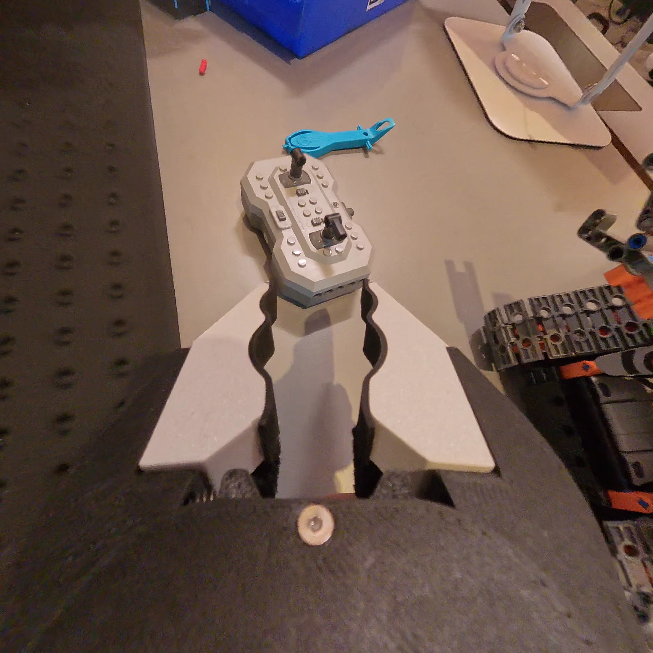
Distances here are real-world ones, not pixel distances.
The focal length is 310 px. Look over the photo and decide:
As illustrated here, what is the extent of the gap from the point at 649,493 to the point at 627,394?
0.157ft

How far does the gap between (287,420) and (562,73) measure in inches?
21.81

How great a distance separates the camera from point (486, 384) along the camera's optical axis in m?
0.082

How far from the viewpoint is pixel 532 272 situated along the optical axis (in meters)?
0.262

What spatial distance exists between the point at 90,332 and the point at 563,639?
191 mm

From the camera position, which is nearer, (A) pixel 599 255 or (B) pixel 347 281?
(B) pixel 347 281

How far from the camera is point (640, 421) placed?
16.9 centimetres

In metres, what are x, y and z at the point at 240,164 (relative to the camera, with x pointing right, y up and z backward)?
(-0.068, 0.129, -0.237)

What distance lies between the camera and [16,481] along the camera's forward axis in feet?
0.418

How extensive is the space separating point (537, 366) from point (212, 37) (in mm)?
404

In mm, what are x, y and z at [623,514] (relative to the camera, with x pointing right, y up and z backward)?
(158, -99, -172)

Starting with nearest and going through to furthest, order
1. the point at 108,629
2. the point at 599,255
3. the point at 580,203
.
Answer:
1. the point at 108,629
2. the point at 599,255
3. the point at 580,203

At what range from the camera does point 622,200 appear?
0.328m

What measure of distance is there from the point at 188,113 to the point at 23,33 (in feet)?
0.393

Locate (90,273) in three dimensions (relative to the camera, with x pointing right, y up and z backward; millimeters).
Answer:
(-129, 30, -164)

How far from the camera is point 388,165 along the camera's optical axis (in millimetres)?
272

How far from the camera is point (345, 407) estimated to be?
18.8cm

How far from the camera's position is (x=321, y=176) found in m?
0.204

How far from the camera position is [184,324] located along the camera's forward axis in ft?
0.606

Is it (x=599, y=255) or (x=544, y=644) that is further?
(x=599, y=255)

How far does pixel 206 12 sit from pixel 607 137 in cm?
47.0

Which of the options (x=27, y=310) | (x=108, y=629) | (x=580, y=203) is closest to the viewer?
(x=108, y=629)

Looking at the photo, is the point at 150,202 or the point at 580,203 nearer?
the point at 150,202
